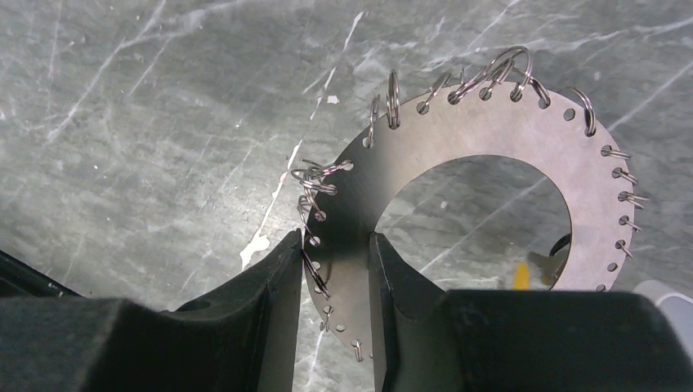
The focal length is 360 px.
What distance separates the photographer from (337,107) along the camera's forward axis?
0.850 feet

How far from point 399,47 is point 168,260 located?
0.823 ft

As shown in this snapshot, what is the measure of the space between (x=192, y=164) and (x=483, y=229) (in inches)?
9.04

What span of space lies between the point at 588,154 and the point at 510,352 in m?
0.137

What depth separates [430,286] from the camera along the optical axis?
8.3cm

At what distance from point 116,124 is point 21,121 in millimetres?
90

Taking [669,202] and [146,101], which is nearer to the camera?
[669,202]

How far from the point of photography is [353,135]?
10.26 inches

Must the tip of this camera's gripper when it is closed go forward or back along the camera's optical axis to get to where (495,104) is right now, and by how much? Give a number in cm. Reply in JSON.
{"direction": "back", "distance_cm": 2.1}

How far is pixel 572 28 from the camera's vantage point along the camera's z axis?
0.755ft

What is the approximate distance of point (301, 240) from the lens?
0.147 metres

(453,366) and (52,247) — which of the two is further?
(52,247)

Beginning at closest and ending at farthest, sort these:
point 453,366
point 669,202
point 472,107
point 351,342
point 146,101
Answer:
point 453,366, point 472,107, point 351,342, point 669,202, point 146,101

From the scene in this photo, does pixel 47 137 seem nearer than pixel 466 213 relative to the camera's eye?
No

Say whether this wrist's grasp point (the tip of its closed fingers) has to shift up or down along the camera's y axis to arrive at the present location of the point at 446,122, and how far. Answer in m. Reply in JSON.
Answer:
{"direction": "up", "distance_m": 0.045}

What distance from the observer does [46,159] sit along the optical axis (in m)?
0.300

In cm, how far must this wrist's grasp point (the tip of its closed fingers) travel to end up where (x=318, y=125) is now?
13.5

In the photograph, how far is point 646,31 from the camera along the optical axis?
0.737 feet

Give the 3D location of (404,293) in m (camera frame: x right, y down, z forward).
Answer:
(0.011, 0.022, 0.078)

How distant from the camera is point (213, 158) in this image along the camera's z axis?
0.278 meters

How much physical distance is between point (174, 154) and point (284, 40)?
0.412 feet

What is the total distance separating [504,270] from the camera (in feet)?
0.855

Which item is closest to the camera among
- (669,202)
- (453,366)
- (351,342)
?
(453,366)

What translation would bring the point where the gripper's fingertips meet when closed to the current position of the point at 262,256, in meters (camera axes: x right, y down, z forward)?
(-0.067, 0.031, 0.136)

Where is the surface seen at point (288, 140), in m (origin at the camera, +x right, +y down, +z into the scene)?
(-0.049, -0.040, 0.268)

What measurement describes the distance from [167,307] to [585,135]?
32.7 centimetres

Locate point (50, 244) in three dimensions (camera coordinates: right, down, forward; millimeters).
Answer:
(-270, 45, 313)
